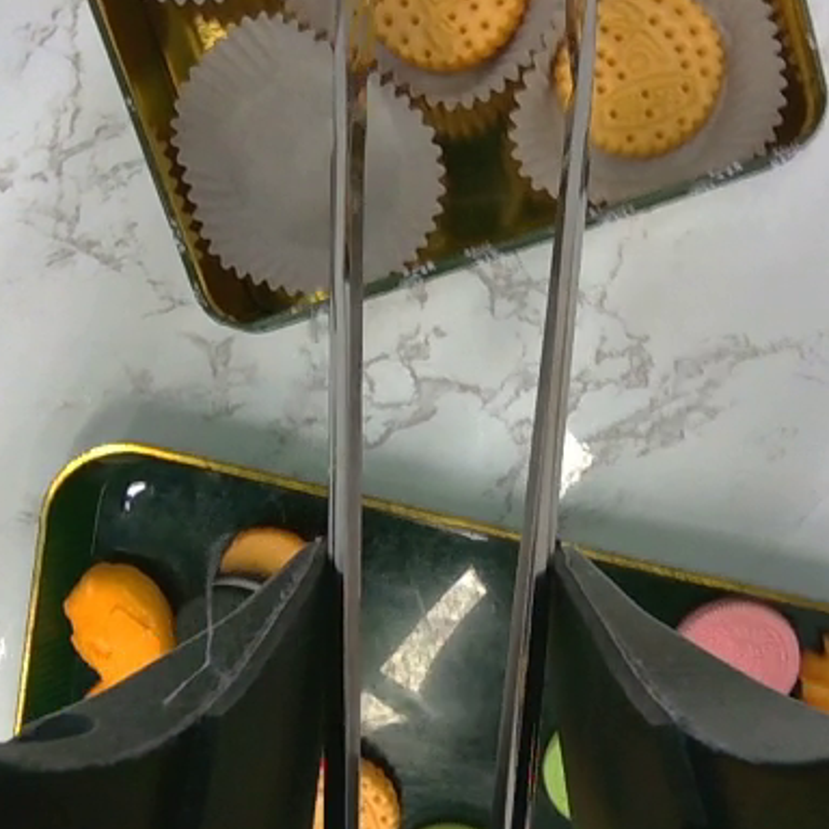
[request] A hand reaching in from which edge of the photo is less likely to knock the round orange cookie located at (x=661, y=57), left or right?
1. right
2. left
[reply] 2.
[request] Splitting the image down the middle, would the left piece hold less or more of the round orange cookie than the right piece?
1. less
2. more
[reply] 1.
